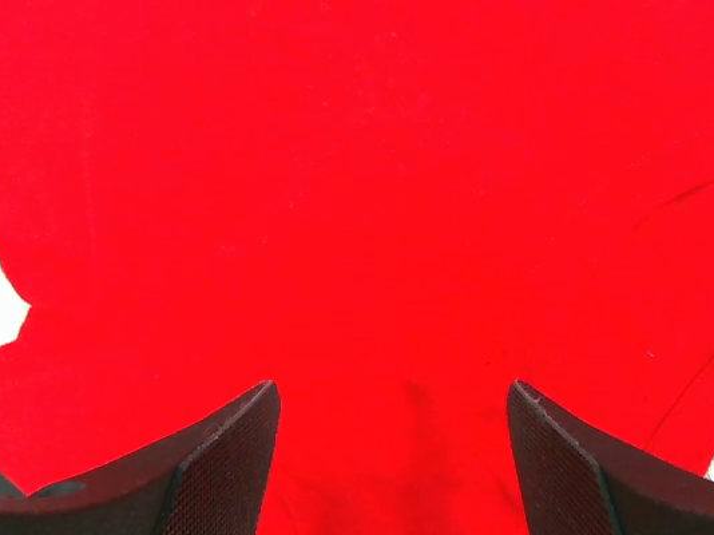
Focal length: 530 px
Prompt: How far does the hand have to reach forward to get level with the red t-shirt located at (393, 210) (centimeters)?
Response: 10.3 centimeters in the pointing direction.

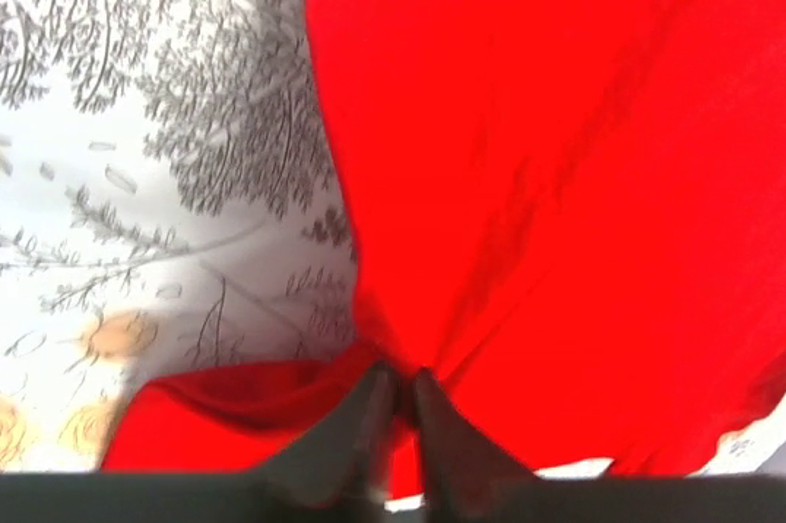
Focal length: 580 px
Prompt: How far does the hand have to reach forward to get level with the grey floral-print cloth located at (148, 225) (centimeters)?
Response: 3.4 centimeters in the pointing direction.

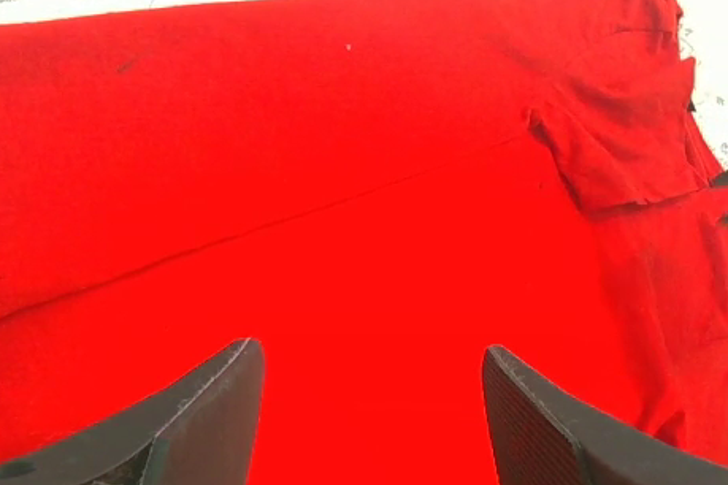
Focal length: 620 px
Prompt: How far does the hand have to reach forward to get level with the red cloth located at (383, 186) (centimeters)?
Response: 17.0 centimeters in the pointing direction.

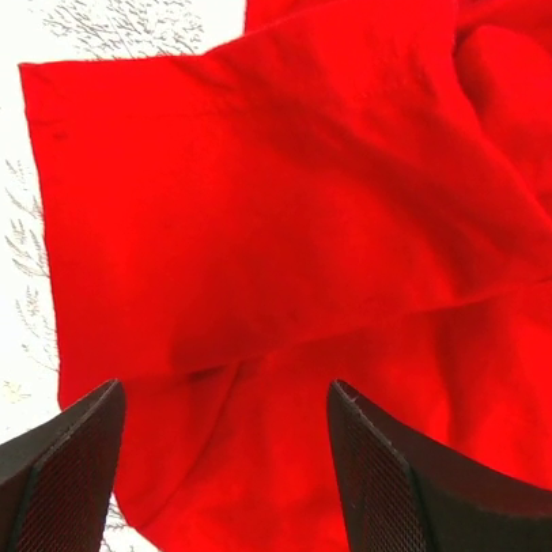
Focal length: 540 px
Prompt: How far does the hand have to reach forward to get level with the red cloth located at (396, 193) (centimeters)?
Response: 3.6 centimeters in the pointing direction.

